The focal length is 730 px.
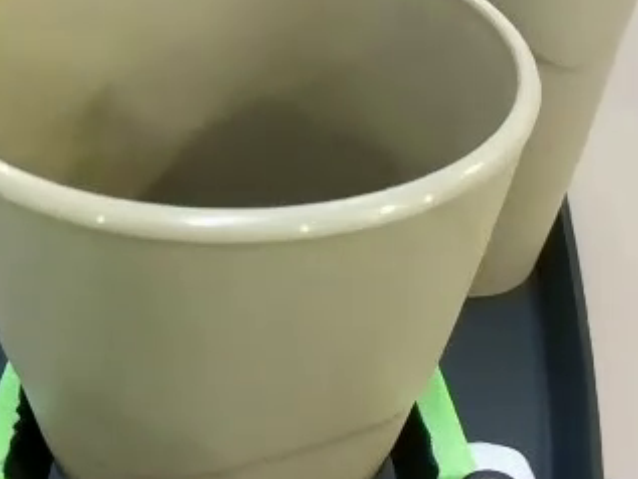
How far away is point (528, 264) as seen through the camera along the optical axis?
0.28 meters

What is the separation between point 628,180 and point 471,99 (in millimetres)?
278

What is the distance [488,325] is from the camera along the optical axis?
0.881ft

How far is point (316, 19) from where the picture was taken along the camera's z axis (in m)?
0.12

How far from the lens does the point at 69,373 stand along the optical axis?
81 millimetres

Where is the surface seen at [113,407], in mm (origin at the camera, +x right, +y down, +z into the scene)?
(-24, 20, 83)

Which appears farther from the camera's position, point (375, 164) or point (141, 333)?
point (375, 164)

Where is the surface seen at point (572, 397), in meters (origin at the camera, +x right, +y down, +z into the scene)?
(0.087, 0.054, 0.235)

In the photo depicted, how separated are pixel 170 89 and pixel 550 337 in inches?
7.42

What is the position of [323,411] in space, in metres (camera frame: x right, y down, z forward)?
(0.001, 0.021, 0.086)

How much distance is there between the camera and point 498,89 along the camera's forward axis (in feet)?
0.31

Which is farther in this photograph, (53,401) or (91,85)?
(91,85)

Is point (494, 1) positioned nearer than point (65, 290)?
No

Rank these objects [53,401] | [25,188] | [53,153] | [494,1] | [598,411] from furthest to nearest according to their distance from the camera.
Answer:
[598,411] > [494,1] > [53,153] > [53,401] > [25,188]

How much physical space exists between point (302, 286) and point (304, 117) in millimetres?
67

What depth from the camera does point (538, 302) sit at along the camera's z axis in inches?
10.91

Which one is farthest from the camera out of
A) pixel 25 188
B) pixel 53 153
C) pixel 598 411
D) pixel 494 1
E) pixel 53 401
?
pixel 598 411

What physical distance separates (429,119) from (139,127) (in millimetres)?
51

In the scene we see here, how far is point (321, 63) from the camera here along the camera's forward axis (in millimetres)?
122

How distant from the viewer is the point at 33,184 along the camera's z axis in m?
0.06

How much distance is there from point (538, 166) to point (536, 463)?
9.7 cm

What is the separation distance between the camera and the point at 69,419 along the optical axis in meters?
0.09
